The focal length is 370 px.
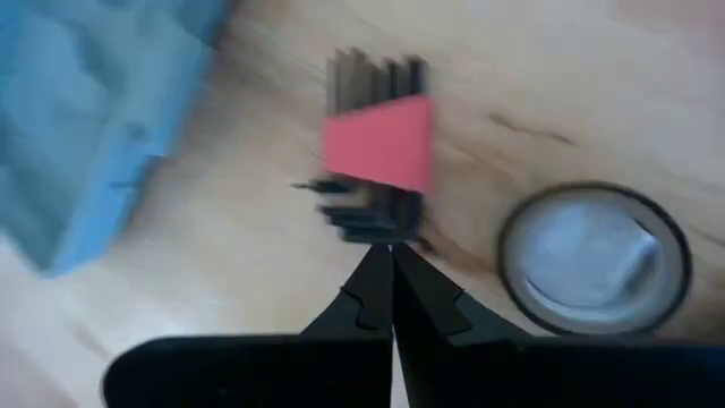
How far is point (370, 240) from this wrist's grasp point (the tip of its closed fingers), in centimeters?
1.8

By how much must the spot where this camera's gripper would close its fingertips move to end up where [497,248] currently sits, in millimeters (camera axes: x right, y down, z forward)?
(34, -4, 7)

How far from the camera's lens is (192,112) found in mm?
150

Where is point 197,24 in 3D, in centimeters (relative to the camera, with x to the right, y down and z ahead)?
(-5.3, -5.9, 11.9)

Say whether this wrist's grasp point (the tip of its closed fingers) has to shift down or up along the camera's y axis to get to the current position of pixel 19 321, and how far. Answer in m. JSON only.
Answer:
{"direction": "down", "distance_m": 0.049}

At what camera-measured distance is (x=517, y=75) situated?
109 millimetres

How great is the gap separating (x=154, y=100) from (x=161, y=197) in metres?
0.060

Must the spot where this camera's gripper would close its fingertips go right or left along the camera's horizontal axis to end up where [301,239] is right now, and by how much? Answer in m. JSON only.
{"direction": "left", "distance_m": 0.033}

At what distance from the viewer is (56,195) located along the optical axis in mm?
166

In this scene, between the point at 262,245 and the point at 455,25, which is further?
the point at 262,245

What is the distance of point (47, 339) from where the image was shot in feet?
0.661

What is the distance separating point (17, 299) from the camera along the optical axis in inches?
8.10

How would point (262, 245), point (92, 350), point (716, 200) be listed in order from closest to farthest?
point (716, 200)
point (262, 245)
point (92, 350)

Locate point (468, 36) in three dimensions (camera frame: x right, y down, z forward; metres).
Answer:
(0.034, -0.052, 0.113)

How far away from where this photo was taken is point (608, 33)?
101 millimetres

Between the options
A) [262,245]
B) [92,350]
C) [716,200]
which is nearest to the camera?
[716,200]

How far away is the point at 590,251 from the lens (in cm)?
10.7

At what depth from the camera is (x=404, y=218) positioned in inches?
4.70

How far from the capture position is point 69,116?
160 millimetres

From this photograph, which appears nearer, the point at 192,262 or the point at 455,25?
the point at 455,25

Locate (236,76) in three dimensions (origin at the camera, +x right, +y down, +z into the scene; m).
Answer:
(-0.048, -0.049, 0.141)

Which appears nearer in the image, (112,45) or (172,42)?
(172,42)

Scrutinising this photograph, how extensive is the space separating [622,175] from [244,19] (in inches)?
5.42

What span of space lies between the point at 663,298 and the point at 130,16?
0.206 metres

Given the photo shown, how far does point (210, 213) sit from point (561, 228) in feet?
0.429

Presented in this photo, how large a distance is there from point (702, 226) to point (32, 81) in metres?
0.261
